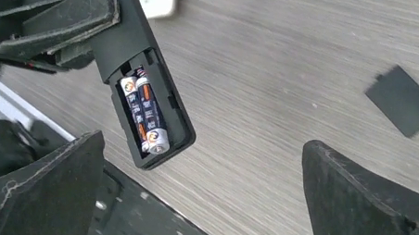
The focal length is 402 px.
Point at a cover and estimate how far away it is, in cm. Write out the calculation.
Pixel: (403, 101)
Opposite edges: (387, 117), (418, 85)
Size in the image = √((418 − 387)² + (117 − 85)²) = 45 px
Actual size ≈ 3.8 cm
Depth = focal length × actual size / size in the image = 402 × 3.8 / 45 = 33.9 cm
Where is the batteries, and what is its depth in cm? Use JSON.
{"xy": [149, 115], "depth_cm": 20.6}
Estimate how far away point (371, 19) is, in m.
0.379
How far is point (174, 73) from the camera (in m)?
0.487
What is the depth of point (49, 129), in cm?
57.8
